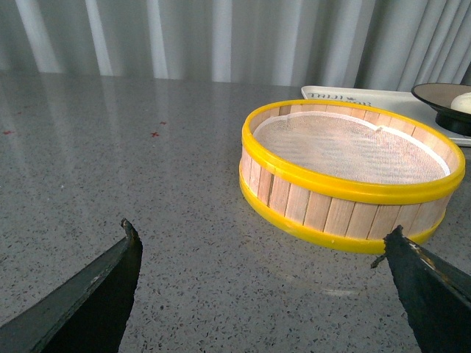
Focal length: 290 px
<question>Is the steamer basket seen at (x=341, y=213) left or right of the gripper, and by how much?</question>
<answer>right: 0.077 meters</answer>
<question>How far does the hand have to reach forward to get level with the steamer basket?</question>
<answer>roughly 0.114 meters</answer>
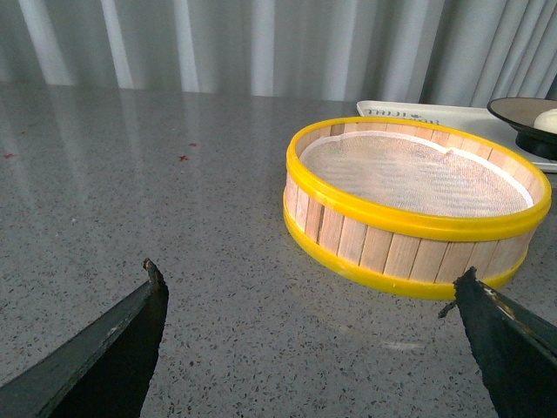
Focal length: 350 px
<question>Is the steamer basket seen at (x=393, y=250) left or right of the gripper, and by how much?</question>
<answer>right: 0.071 meters</answer>
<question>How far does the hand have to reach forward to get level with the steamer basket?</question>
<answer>roughly 0.117 meters</answer>
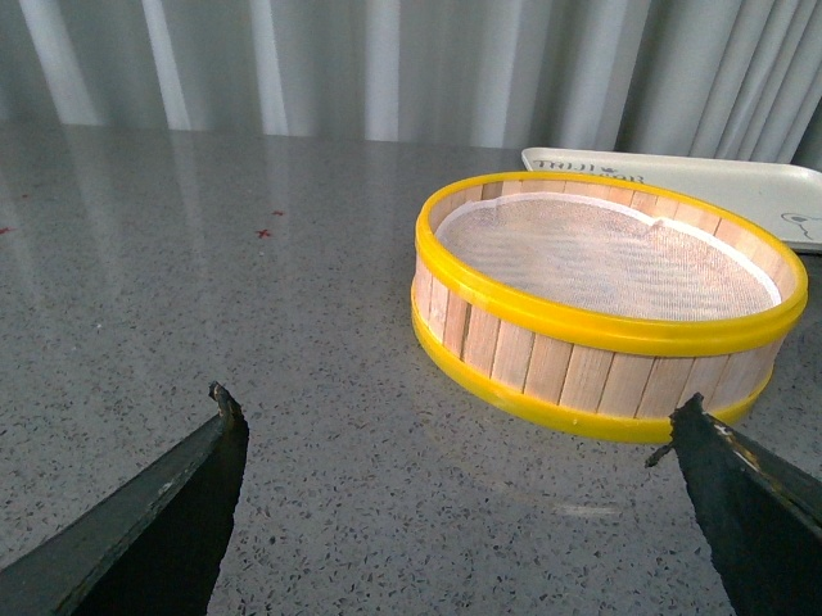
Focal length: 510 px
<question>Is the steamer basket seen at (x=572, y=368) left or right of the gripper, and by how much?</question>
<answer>right: 0.066 meters</answer>
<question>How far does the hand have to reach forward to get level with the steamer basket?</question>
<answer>roughly 0.115 meters</answer>
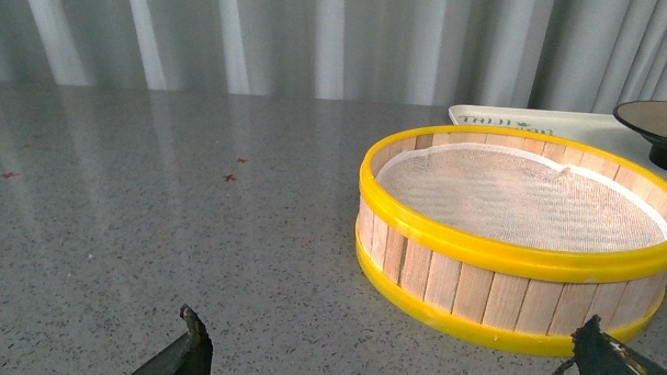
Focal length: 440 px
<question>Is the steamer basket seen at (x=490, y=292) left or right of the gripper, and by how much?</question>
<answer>right: 0.068 meters</answer>
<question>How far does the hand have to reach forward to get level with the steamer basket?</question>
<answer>roughly 0.117 meters</answer>
